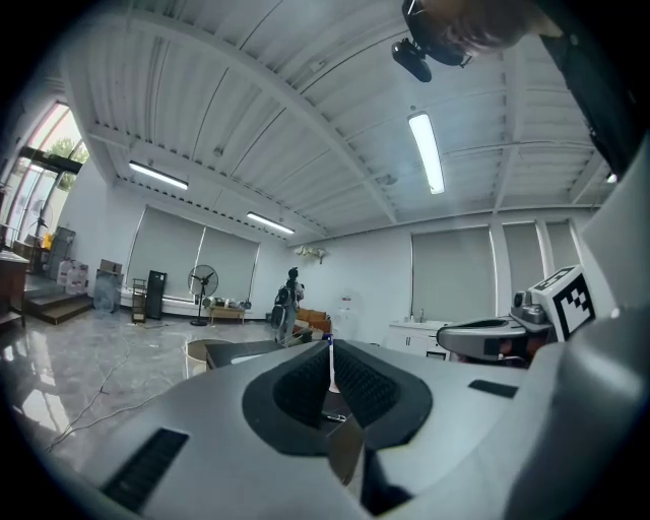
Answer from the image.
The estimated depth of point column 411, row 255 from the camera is 279.8 centimetres.
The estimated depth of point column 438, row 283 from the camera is 246.8 centimetres.
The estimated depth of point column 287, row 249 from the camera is 511.7 centimetres.
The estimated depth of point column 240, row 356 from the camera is 67.4 centimetres.
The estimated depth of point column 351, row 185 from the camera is 220.7 centimetres.
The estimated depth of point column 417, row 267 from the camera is 273.8 centimetres.
